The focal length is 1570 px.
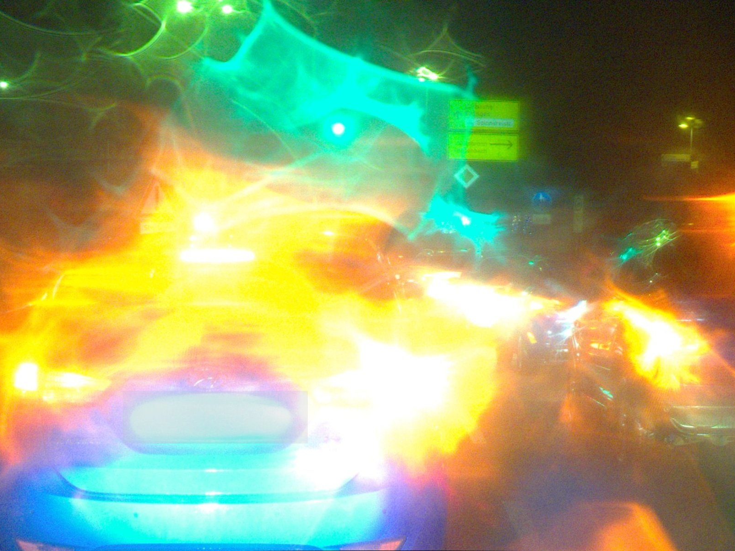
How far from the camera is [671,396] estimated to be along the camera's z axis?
32.1 ft

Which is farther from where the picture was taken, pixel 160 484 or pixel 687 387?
pixel 687 387

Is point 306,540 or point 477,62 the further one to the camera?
point 477,62

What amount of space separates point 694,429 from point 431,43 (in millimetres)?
40619

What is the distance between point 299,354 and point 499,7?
44813mm

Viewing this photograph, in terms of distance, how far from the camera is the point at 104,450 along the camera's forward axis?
5.60 meters

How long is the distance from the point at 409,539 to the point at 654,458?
14.9ft

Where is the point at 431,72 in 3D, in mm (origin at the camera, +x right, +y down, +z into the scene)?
(2002, -6366, 49645)

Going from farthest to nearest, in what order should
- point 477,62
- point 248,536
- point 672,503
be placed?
point 477,62 → point 672,503 → point 248,536

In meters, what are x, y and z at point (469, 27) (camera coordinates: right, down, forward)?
(3.22, -7.73, 49.43)

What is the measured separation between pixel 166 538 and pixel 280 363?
729 millimetres

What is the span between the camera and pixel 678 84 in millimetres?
48393

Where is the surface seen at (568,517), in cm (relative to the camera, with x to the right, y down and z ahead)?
(116, 139, 912)

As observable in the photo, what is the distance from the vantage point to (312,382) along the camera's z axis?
221 inches

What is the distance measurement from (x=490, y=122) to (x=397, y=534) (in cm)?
4464

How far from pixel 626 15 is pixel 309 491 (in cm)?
4503

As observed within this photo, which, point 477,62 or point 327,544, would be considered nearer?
point 327,544

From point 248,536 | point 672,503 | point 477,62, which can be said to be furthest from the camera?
point 477,62

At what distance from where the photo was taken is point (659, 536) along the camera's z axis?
28.1 feet

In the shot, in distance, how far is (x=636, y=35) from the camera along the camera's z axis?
160 feet

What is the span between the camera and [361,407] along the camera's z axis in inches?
223

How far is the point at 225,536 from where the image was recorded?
18.1ft

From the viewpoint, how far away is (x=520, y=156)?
49817mm
